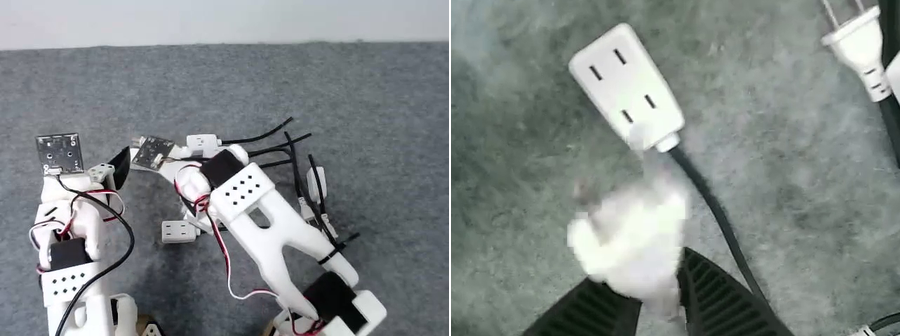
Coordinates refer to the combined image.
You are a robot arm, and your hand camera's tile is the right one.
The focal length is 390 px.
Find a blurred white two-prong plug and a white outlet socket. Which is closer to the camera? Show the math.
Blurred white two-prong plug: at (629, 231), depth: about 10.5 cm
White outlet socket: at (627, 87), depth: about 16.0 cm
Depths: 10.5 < 16.0
Closer to the camera: blurred white two-prong plug
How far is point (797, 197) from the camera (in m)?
0.20
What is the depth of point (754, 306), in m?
0.10
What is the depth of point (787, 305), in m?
0.23
